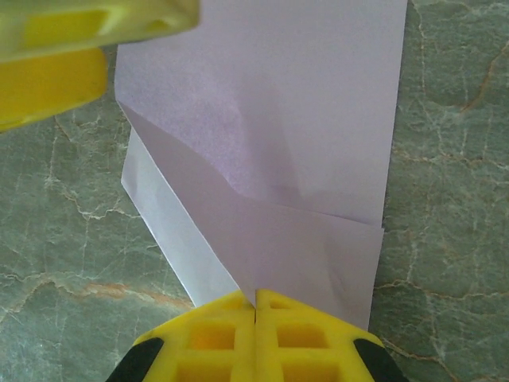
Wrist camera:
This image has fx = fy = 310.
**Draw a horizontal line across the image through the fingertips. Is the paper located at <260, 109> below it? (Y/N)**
N.

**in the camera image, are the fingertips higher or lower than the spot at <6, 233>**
In the camera image, the fingertips appear lower than the spot at <6, 233>.

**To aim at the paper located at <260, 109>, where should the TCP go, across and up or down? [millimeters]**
Move 1 mm right and 49 mm up to align with the paper located at <260, 109>.

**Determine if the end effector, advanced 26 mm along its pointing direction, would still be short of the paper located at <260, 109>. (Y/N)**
Y.

